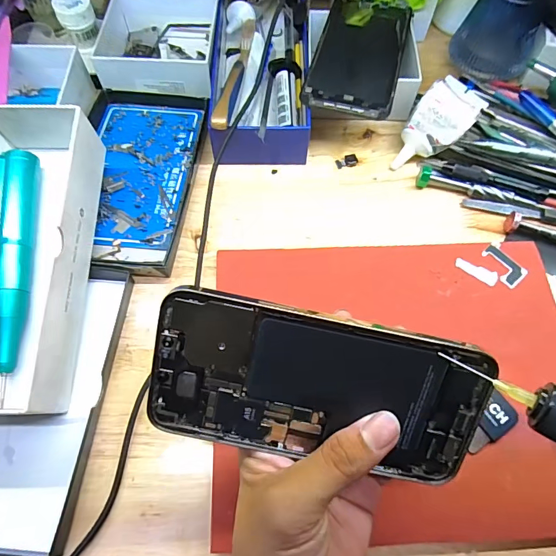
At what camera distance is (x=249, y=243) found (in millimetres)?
319

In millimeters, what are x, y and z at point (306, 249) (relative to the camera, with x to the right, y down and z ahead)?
(22, -22, 320)

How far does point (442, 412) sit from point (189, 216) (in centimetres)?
23.4

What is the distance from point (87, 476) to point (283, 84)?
1.118 ft

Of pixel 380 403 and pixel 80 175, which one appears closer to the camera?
pixel 380 403

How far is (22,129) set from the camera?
0.295 metres

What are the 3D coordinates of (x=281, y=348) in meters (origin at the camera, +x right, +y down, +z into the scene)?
(0.002, 0.033, 0.189)

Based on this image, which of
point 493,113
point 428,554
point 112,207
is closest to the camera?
point 428,554

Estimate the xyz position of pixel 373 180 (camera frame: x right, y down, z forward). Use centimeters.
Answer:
(8.2, -8.4, 34.9)

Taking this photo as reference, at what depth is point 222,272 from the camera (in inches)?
11.91

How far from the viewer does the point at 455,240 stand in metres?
0.316

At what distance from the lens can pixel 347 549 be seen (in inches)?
7.97

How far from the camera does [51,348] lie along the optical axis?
9.39 inches

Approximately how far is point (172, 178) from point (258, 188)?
71mm

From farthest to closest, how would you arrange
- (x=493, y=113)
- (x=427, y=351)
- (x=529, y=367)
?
1. (x=493, y=113)
2. (x=529, y=367)
3. (x=427, y=351)

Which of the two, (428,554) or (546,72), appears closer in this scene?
(428,554)

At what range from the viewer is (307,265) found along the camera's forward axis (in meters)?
0.312

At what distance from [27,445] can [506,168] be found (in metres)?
0.415

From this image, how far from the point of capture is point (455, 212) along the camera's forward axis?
33.4 centimetres

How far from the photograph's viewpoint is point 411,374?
0.620 ft

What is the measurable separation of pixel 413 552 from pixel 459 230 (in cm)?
22.9

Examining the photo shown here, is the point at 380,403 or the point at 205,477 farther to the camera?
the point at 205,477

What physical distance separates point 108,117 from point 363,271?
0.870 feet
